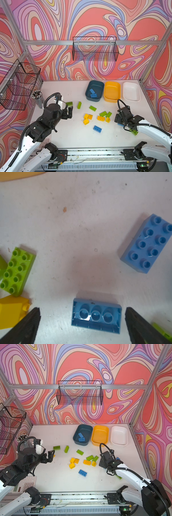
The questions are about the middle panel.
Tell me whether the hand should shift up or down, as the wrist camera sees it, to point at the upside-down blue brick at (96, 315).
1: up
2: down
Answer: 2: down
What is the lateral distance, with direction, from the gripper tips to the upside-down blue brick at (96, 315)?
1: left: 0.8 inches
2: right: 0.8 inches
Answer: 2: right: 0.8 inches
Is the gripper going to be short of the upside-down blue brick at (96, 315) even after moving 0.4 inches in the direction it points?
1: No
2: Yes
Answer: 2: Yes
